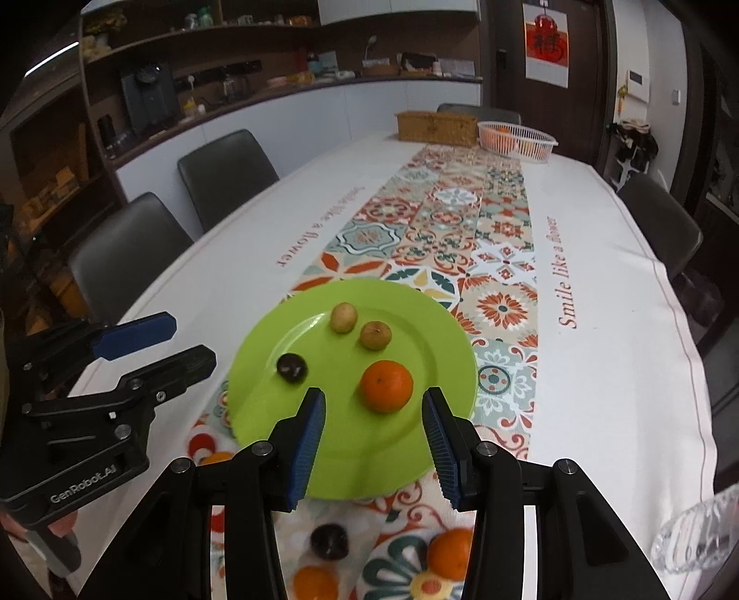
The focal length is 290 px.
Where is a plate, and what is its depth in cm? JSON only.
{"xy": [370, 453], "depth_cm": 19.3}
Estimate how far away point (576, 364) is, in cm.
23.1
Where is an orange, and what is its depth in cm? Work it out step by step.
Pixel: (386, 384)
Edge pixels: (362, 375), (410, 397)
Size in the image = √((410 − 362)² + (397 − 375)²) = 53 px
Real size ≈ 3.9 cm
Distance from the camera = focal length × real size ÷ size in the image = 290 × 3.9 ÷ 53 = 21.3 cm
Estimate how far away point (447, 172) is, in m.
0.575
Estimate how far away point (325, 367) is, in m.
0.254
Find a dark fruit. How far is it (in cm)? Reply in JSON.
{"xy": [329, 540], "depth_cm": 14.2}
